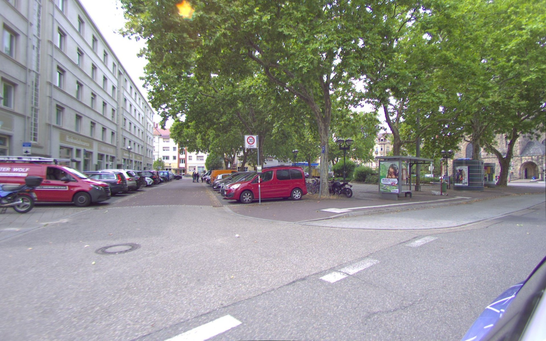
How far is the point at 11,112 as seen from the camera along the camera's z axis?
55.4ft

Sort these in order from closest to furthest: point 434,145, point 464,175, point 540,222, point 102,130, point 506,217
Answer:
point 540,222
point 506,217
point 464,175
point 102,130
point 434,145

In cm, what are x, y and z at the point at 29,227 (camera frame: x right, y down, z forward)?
(-647, 155, 761)

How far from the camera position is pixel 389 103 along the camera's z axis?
2112 cm

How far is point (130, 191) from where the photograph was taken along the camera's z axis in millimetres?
21673

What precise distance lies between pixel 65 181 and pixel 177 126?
21547 millimetres

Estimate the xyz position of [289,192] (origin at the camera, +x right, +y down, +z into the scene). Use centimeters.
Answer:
(106, 126, 1478)

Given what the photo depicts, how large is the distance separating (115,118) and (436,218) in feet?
134

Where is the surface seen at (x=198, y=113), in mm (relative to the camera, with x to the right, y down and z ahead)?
(-8313, -6031, 32889)

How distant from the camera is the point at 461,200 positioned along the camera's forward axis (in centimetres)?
1714

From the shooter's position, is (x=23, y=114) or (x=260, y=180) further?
(x=23, y=114)

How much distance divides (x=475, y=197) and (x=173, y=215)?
19392 millimetres

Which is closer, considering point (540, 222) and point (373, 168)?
point (540, 222)

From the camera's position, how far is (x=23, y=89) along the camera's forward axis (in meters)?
18.0

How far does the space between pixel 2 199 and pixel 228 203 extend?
848 centimetres

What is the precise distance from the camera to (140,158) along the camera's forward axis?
5729 cm

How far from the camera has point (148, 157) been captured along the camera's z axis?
2631 inches

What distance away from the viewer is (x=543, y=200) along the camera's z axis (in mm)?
18093

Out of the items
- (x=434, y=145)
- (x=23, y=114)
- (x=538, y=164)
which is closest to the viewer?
(x=23, y=114)

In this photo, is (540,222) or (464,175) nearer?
(540,222)

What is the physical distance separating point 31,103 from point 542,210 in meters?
30.1

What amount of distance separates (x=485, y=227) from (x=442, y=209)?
15.5 feet

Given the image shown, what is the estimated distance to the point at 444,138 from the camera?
3609 cm
